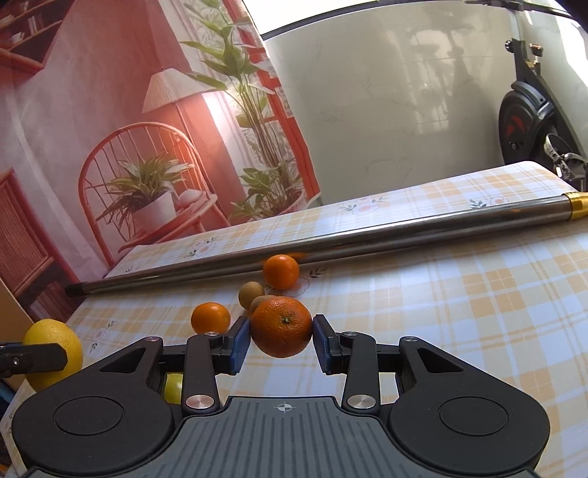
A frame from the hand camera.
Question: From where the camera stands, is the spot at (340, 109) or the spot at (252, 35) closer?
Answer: the spot at (252, 35)

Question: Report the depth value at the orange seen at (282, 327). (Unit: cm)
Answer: roughly 13cm

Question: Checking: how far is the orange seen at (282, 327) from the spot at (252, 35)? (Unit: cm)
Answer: roughly 119cm

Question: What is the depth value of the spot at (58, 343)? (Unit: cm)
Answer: roughly 13cm

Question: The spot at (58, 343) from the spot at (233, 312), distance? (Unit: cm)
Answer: roughly 18cm

